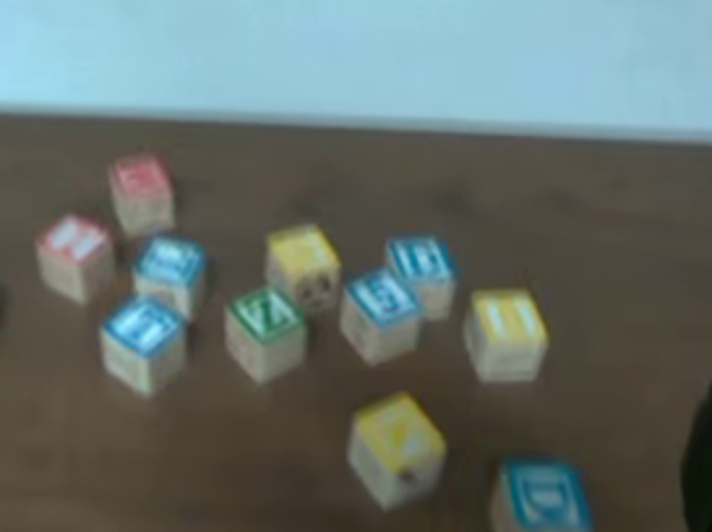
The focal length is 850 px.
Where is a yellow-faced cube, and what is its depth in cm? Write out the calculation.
Location: (303, 267)
Edge pixels: (267, 268), (340, 268)
Apparent size = 340 − 267 = 73 px
Physical size ≈ 3.9 cm
Distance = focal length × physical size / apparent size = 850 × 3.9 / 73 = 45.4 cm
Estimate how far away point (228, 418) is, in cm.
41.3
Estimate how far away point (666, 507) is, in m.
0.382
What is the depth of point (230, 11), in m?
0.550
